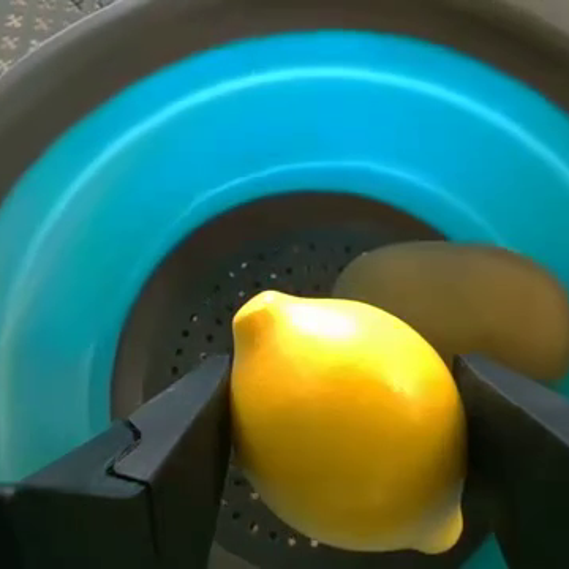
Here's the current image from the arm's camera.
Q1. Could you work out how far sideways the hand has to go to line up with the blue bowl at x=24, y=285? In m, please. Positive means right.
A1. -0.078

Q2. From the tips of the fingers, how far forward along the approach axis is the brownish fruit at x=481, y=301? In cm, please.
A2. 2.9

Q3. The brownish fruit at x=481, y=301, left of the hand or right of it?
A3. right

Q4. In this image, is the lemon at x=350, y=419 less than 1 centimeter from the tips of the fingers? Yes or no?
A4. No.

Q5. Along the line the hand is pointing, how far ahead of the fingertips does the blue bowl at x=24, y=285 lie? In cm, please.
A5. 1.9

